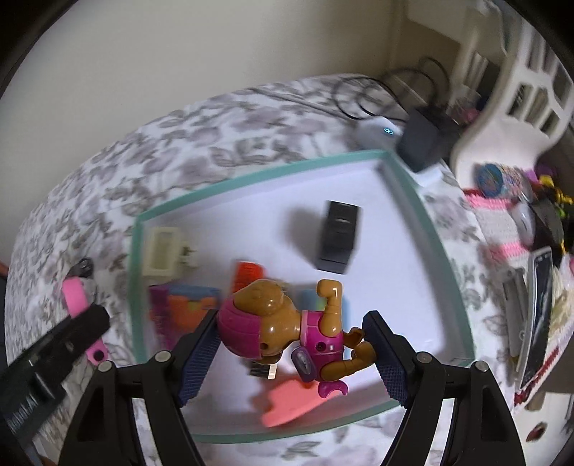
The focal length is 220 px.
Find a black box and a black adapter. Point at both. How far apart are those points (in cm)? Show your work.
Black box: at (339, 236), depth: about 15.1 cm
Black adapter: at (419, 143), depth: about 16.9 cm
Difference across the image: about 13.1 cm
Depth difference = 16.9 - 15.1 = 1.8 cm
Total distance = sqrt(difference across the image^2 + depth difference^2) = sqrt(13.1^2 + 1.8^2) = 13.2 cm
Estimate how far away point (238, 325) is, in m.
0.09
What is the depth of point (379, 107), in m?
0.29
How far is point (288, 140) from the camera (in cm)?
26.1
